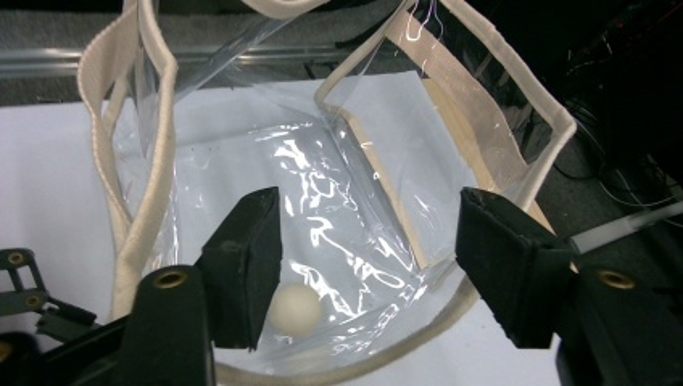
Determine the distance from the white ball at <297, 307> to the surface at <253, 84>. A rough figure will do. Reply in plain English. About 237 millimeters apart.
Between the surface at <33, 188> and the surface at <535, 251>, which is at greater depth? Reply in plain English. That would be the surface at <33, 188>.
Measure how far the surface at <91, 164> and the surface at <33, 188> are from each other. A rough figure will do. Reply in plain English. I get 42 millimeters.
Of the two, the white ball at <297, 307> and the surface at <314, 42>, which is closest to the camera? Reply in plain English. The white ball at <297, 307> is closest.
